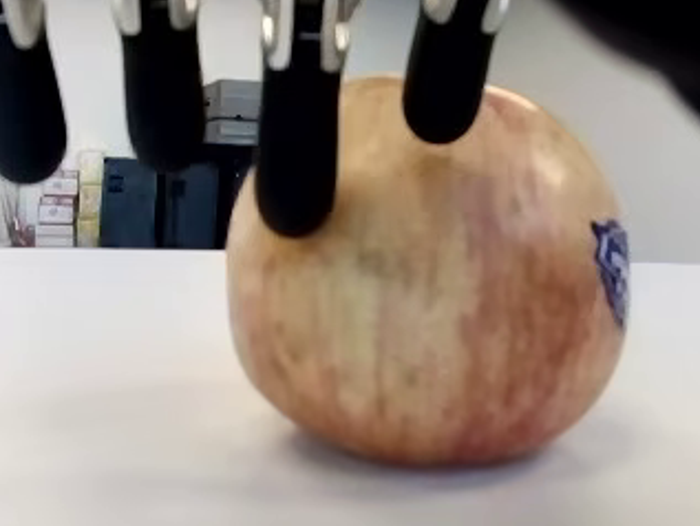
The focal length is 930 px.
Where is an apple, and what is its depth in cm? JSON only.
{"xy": [431, 308], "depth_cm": 14.5}
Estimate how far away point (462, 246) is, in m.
0.145
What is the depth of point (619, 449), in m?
0.182
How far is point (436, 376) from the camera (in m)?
0.147
